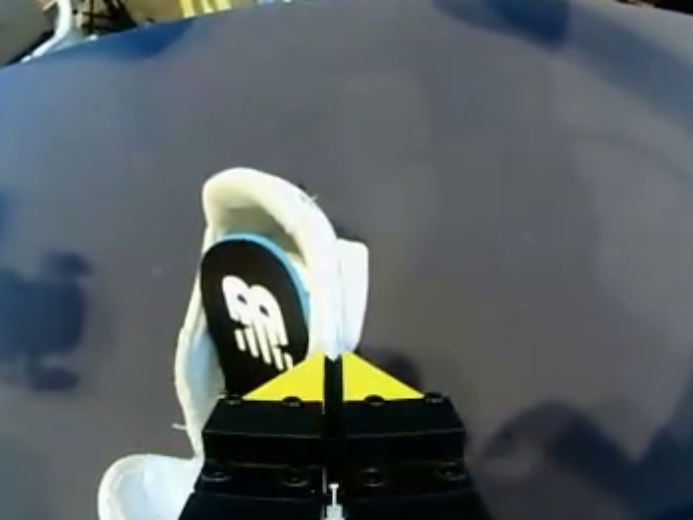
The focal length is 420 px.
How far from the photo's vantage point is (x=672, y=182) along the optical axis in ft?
0.89

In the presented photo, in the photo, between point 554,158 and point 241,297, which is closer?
point 241,297

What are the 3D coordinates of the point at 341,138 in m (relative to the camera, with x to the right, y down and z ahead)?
(-0.004, -0.098, 0.330)

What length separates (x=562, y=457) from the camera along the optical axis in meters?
0.23

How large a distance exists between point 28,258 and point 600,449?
1.700 ft

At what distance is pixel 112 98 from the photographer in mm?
392

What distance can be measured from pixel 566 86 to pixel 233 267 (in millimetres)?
317

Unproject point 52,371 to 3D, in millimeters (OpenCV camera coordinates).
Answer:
(-255, 110, 299)

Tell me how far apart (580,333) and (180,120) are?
38.3 cm

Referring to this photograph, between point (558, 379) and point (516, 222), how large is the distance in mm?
116

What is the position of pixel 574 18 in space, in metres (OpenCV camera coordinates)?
(0.243, -0.239, 0.338)

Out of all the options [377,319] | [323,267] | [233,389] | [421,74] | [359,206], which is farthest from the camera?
[421,74]

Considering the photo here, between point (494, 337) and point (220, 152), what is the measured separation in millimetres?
264

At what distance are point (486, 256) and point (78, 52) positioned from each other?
562 mm

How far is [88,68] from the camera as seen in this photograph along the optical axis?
0.42 m

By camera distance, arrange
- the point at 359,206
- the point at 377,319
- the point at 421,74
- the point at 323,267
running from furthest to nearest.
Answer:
the point at 421,74 > the point at 359,206 > the point at 377,319 > the point at 323,267

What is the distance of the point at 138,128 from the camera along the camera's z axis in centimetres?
37.0

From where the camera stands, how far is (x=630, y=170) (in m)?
0.28

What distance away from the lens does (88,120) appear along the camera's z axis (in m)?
0.39

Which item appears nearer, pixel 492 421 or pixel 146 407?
pixel 492 421

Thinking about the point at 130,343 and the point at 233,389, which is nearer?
the point at 233,389

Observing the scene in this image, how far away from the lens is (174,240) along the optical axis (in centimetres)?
32.2

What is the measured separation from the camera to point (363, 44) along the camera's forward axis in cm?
36.1
